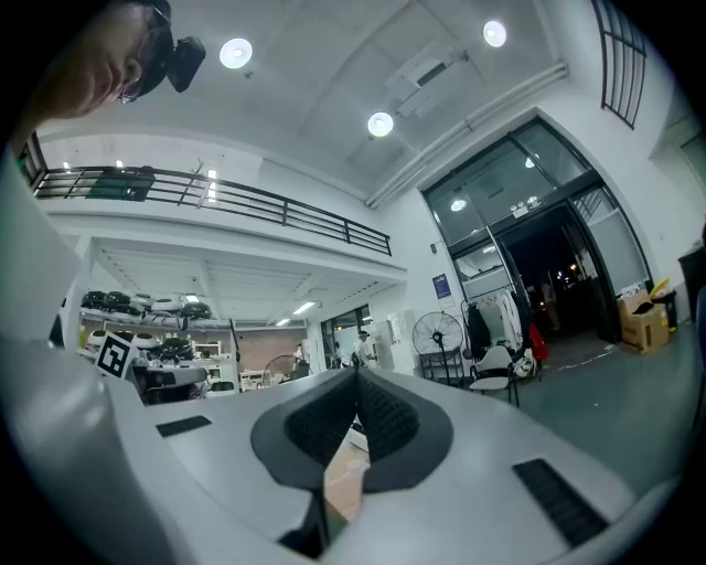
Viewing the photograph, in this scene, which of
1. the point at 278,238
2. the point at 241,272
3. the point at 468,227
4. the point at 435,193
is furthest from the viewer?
the point at 435,193

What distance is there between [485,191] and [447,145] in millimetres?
1429

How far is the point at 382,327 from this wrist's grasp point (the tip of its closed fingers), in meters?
3.909

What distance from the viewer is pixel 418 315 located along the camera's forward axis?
11.817 feet

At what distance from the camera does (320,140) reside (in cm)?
348.2

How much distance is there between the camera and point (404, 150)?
13.192 feet

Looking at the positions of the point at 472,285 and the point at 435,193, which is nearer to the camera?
the point at 472,285

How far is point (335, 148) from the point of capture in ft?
12.385

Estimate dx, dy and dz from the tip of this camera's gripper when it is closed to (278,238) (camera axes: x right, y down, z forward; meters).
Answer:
(-1.077, -0.706, 2.058)

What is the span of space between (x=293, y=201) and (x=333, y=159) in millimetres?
2429

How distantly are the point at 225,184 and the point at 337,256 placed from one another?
2289 mm

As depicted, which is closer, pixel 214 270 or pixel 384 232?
pixel 214 270

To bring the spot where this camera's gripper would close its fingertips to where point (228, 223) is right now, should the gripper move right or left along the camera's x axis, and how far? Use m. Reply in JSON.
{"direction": "left", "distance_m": 1.584}

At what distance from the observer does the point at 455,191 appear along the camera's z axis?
3466mm

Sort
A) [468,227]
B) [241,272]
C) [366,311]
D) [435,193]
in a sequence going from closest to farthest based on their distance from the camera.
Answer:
[241,272] < [468,227] < [435,193] < [366,311]

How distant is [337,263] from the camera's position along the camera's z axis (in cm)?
271.4

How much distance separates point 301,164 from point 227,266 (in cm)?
283.6

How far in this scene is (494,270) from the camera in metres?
2.731

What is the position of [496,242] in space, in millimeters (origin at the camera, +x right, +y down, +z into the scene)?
(2779, -859, 2672)

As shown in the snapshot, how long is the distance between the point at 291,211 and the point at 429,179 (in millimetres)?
3505

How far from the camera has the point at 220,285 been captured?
9.651 feet

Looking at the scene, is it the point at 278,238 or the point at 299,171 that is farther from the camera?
the point at 299,171

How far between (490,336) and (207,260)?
16.987 ft

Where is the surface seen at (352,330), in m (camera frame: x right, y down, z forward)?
(-0.136, 1.635, 5.960)

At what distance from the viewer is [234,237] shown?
1.803m

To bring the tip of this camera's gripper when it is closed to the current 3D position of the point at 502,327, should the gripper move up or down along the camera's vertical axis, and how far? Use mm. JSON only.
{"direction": "down", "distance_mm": 706}

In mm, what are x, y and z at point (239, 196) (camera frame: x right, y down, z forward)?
(-1865, -1425, 2180)
